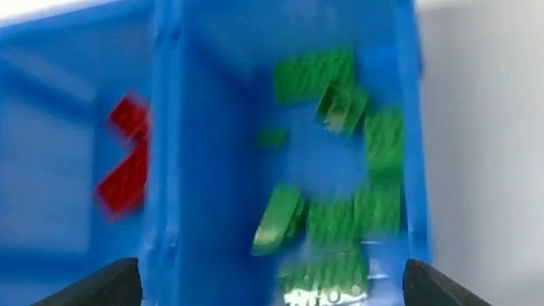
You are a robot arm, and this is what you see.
In the image, the sideways direction away from the small green brick located at column 379, row 198 for the gripper is left.
Sideways direction for the green lego located at column 384, row 124 to reach alignment with the gripper, in image terms: left.
